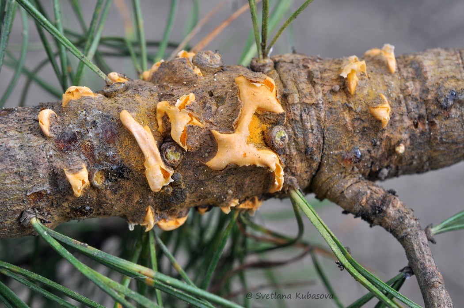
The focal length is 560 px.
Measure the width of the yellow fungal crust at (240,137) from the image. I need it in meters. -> approx. 0.011 m
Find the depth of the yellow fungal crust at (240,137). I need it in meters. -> approx. 0.090 m
